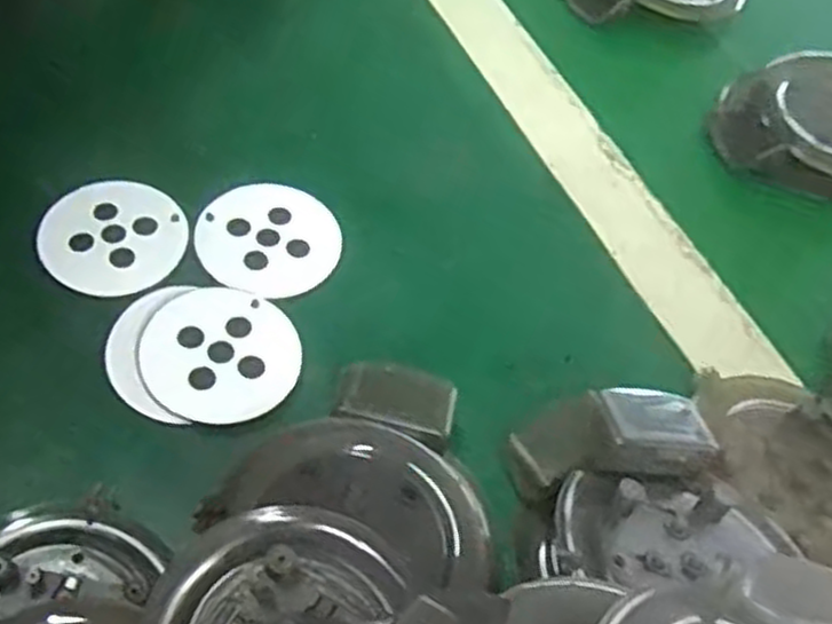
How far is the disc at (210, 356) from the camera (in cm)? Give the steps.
Endpoints: (137, 356), (302, 356)
Physical size ≈ 6.5 cm
Size in pixels = 302 - 137 = 165 px
Focal length ≈ 860 px
Distance = focal length * physical size / size in pixels = 860 * 6.5 / 165 = 33.9 cm
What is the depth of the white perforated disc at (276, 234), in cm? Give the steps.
Endpoints: (192, 241), (343, 241)
Physical size ≈ 6.5 cm
Size in pixels = 343 - 192 = 151 px
Distance = focal length * physical size / size in pixels = 860 * 6.5 / 151 = 37.0 cm
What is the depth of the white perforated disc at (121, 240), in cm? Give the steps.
Endpoints: (35, 237), (189, 237)
Physical size ≈ 6.6 cm
Size in pixels = 189 - 35 = 154 px
Distance = focal length * physical size / size in pixels = 860 * 6.6 / 154 = 36.9 cm
